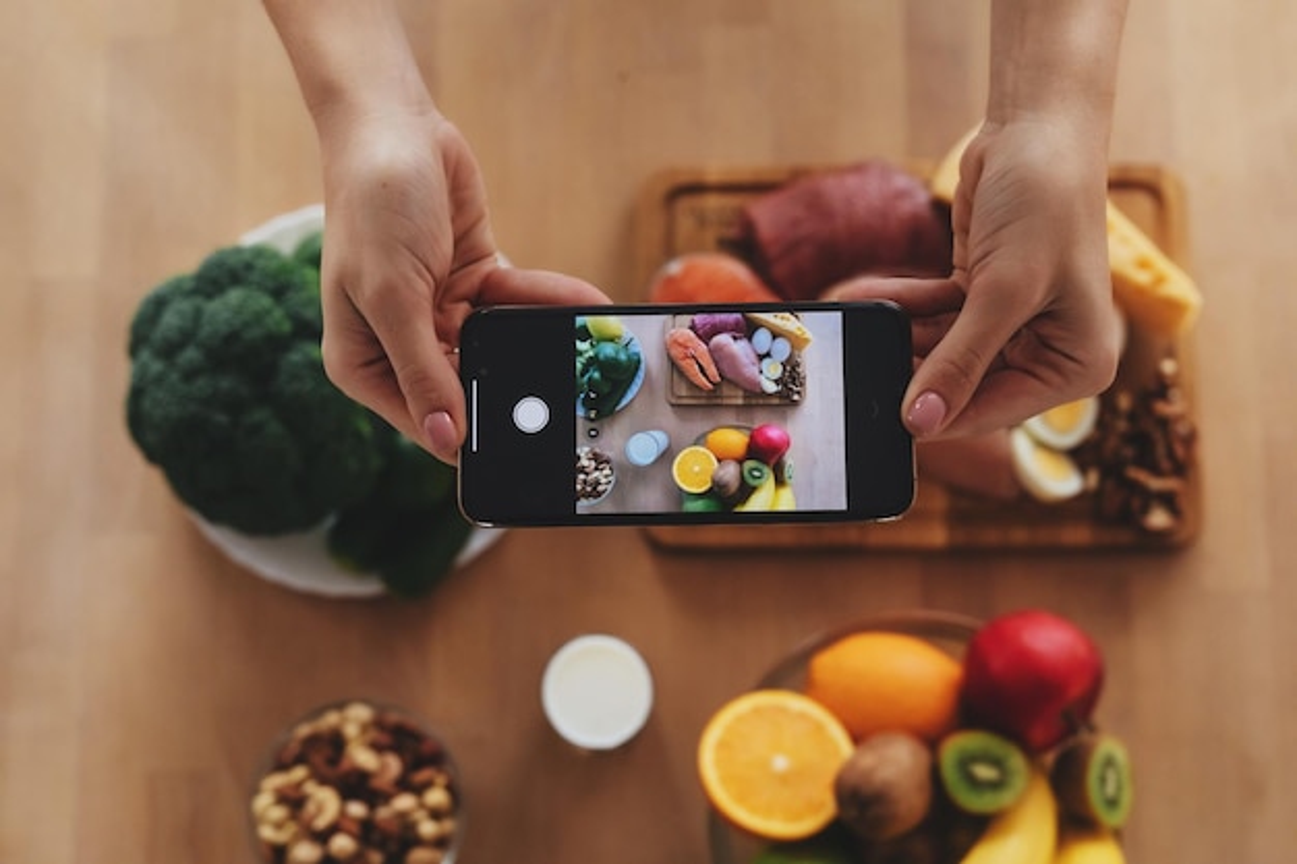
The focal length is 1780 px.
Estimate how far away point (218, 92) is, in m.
1.022
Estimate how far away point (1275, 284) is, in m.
1.000
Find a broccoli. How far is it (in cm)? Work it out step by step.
Position in the image: (247, 396)
Edges: (189, 274), (307, 527)
Size in the image = sqrt((307 - 189)^2 + (527 - 274)^2) = 279 px
Physical size: about 14.5 cm
Depth = focal length * physical size / size in the image = 1780 * 14.5 / 279 = 92.5 cm
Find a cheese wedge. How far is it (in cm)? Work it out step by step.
Position in the image: (1128, 262)
Edges: (943, 158), (1198, 311)
Size in the image = sqrt((1198 - 943)^2 + (311 - 158)^2) = 297 px
Physical size: about 16.1 cm
Depth = focal length * physical size / size in the image = 1780 * 16.1 / 297 = 96.5 cm
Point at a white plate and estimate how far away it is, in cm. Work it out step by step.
Position in the image: (309, 545)
Edges: (276, 218), (322, 595)
Size in the image = sqrt((322 - 276)^2 + (595 - 218)^2) = 380 px
Physical size: about 20.8 cm
Depth = focal length * physical size / size in the image = 1780 * 20.8 / 380 = 97.4 cm
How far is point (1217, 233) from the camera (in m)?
1.004
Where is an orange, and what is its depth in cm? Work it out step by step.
Position in the image: (887, 684)
Edges: (806, 670), (958, 697)
Size in the image = sqrt((958 - 806)^2 + (697 - 670)^2) = 154 px
Physical size: about 7.8 cm
Depth = focal length * physical size / size in the image = 1780 * 7.8 / 154 = 90.2 cm
